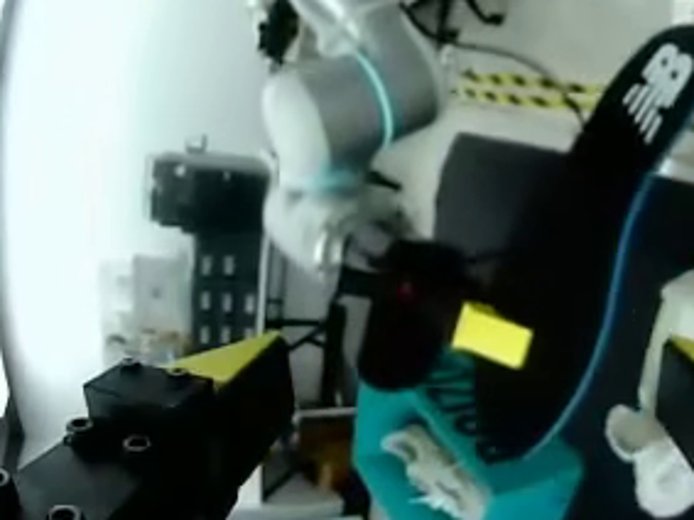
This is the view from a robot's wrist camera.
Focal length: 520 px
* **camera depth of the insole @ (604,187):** 0.23 meters
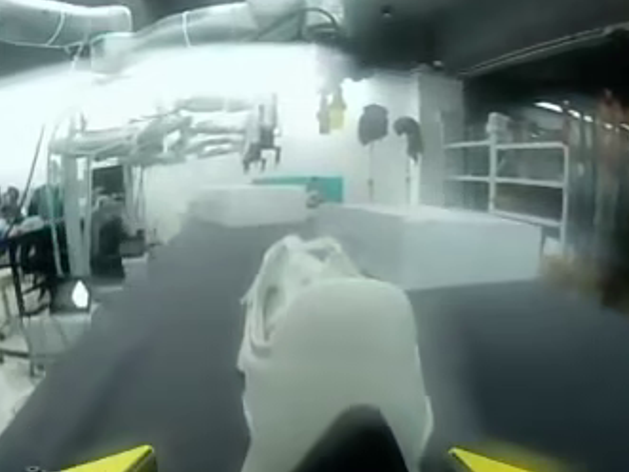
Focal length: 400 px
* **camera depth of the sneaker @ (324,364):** 0.12 meters
